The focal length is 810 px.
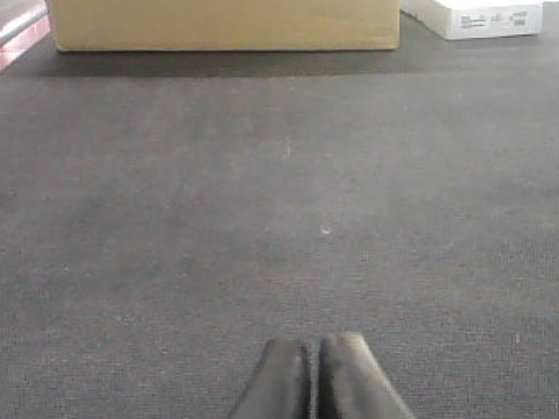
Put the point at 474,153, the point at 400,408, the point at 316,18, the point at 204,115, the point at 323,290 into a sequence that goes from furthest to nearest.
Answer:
1. the point at 316,18
2. the point at 204,115
3. the point at 474,153
4. the point at 323,290
5. the point at 400,408

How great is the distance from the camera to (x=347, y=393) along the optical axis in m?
0.101

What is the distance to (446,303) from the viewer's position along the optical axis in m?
0.478

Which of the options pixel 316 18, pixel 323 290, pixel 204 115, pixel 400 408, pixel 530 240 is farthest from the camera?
pixel 316 18

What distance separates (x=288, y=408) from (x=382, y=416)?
0.011m

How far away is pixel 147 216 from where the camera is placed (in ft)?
1.992

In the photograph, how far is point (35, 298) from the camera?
50.3cm

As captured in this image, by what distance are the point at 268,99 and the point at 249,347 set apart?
1.572ft

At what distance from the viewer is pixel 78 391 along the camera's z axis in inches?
16.35

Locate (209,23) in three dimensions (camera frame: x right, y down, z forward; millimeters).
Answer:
(-92, -244, 1066)

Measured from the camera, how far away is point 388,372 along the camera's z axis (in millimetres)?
419

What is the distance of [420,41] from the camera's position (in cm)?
112.1

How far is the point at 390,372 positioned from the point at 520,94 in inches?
21.15

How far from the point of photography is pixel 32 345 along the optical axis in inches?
17.90

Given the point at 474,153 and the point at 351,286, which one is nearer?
the point at 351,286

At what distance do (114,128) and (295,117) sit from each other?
178 millimetres

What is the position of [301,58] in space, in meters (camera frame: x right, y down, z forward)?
(0.028, -0.196, 1.045)

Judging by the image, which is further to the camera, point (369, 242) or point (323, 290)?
point (369, 242)

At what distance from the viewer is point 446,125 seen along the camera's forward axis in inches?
30.69

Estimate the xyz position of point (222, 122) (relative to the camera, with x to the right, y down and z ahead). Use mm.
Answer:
(-57, -87, 812)

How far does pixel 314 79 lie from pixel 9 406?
2.042ft

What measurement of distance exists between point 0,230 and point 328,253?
9.33 inches

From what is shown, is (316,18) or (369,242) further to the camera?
(316,18)
